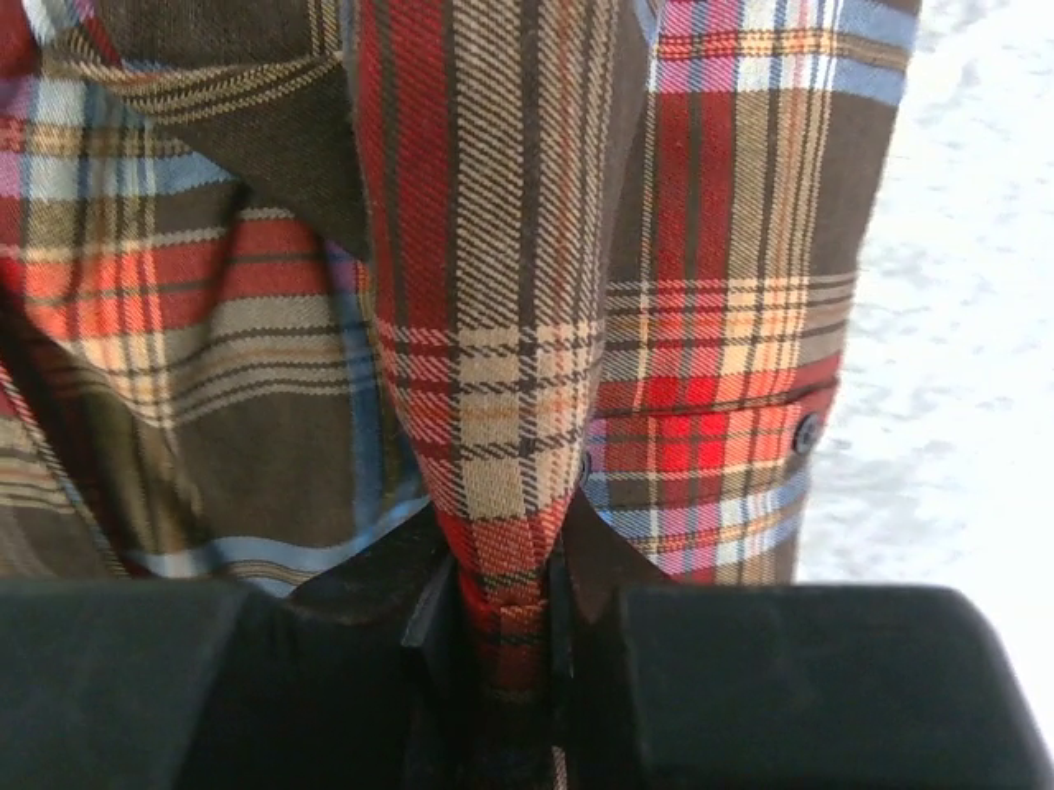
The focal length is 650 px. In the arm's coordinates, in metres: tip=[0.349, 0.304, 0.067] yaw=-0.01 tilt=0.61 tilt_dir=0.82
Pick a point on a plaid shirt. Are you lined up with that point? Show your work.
Plaid shirt: at (568, 221)
Going straight down, the gripper lands at: (455, 393)
Offset right in the image: about -0.011 m (as if seen from straight overhead; perspective puts the point's pixel right of the landing spot)
Offset up in the image: about 0.065 m
Image right, in the arm's axes = (cos(yaw), sin(yaw)) = (cos(-0.01), sin(-0.01)) = (1.000, -0.010)
Image up, in the arm's axes = (-sin(yaw), cos(yaw)) = (0.010, 1.000)
Move = offset right * image right + offset up * image up = -0.011 * (1.000, -0.010) + 0.065 * (0.010, 1.000) = (-0.010, 0.065) m
New position = tip + move = (0.349, 0.304) + (-0.010, 0.065) = (0.339, 0.369) m
Distance to move = sqrt((-0.010)^2 + 0.065^2) = 0.066 m
Lined up (within 0.02 m)? 0.066 >= 0.02, so no
